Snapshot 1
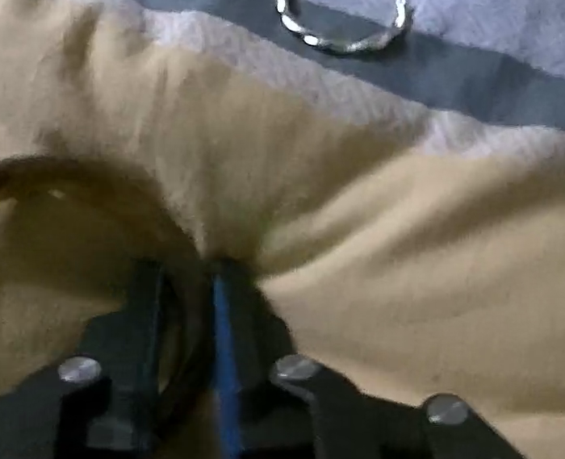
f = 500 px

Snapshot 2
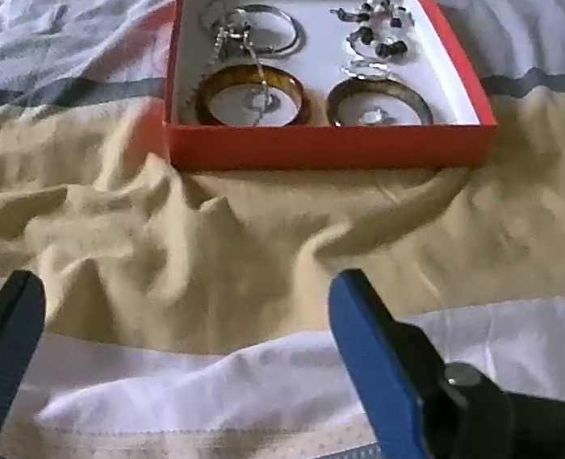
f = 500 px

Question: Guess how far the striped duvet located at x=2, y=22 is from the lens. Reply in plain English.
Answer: 0.344m from the camera.

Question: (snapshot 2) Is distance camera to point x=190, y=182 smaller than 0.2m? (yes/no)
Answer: no

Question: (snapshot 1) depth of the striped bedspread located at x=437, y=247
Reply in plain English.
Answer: I'd estimate 0.103m.

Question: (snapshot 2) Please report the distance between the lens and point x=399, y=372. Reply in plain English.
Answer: 0.083m.

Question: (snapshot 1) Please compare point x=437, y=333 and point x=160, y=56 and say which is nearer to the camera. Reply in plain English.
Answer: Looks like point x=437, y=333.

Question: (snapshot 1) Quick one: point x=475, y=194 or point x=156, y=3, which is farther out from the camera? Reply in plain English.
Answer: It's point x=156, y=3.

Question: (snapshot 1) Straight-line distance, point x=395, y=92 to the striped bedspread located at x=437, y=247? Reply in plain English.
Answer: Roughly 0.041m.

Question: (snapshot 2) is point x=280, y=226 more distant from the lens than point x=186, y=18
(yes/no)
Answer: no

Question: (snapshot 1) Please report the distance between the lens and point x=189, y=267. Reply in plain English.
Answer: The camera is 0.106m from point x=189, y=267.

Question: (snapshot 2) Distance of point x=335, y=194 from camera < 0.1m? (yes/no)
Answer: no

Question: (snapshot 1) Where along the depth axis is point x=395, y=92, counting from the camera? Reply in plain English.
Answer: Roughly 0.119m.

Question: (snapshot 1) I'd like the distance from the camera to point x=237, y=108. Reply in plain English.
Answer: Maybe 0.115m.

